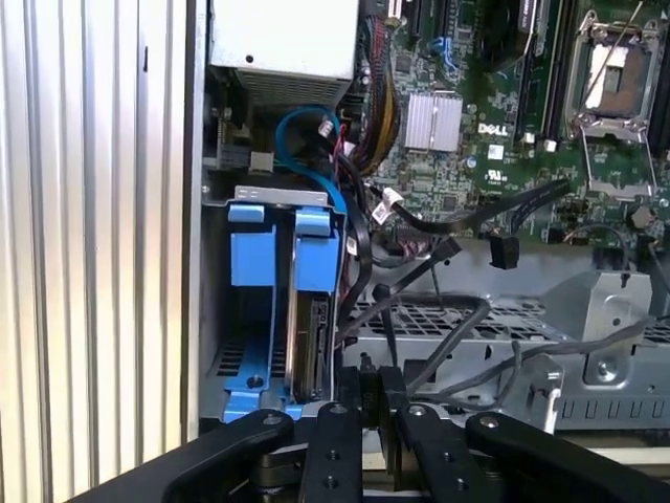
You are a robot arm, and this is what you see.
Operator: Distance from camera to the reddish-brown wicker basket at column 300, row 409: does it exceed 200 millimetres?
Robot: Not in frame
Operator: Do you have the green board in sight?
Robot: Yep
